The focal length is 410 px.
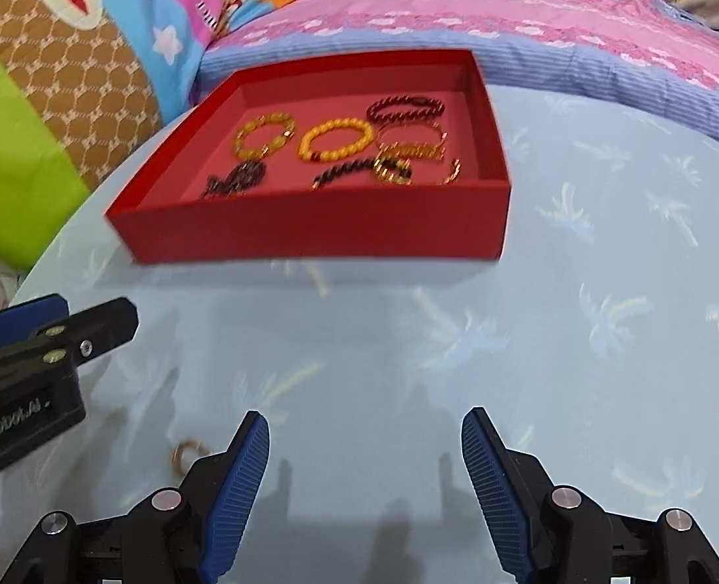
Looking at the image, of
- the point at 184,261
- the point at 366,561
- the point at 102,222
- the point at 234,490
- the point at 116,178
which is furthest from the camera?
the point at 116,178

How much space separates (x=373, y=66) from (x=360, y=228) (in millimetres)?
237

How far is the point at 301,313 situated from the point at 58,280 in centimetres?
22.9

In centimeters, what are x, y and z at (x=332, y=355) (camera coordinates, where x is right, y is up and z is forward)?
(-1.3, -3.0, 19.1)

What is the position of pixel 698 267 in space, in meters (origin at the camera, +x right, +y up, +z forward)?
(0.211, 0.020, 0.189)

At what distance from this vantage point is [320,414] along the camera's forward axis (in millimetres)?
173

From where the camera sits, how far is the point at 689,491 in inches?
4.59

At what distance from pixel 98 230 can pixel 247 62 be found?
0.31 meters

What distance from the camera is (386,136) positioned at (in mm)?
314

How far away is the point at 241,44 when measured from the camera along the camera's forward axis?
490 millimetres

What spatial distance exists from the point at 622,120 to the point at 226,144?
379mm

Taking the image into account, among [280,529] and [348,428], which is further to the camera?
[348,428]

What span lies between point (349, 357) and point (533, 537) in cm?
13.7

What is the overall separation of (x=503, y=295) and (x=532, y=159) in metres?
0.14

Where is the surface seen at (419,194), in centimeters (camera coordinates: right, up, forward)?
(2.8, 4.6, 18.5)

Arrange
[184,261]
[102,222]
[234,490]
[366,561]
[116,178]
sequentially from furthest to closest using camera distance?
1. [116,178]
2. [102,222]
3. [184,261]
4. [366,561]
5. [234,490]

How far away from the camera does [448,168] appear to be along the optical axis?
274 millimetres

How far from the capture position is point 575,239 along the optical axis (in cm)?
21.6

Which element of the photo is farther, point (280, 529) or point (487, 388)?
point (487, 388)

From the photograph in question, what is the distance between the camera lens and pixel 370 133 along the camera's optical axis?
313 millimetres

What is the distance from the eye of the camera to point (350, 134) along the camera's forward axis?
1.068 ft

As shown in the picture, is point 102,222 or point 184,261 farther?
point 102,222

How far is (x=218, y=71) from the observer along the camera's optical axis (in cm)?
48.7
